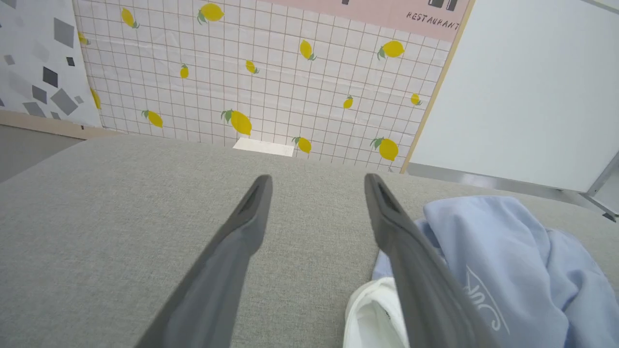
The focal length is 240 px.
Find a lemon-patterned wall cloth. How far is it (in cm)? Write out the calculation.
Pixel: (213, 71)
Endpoints: (83, 49), (427, 102)
Span in pixels = √((427 − 83)² + (102 − 49)²) = 348 px
True span ≈ 123.8 cm
Depth = focal length × true span / span in pixels = 240 × 123.8 / 348 = 85.4 cm
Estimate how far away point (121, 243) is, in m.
0.215
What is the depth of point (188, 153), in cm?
38.1
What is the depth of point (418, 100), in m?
0.843
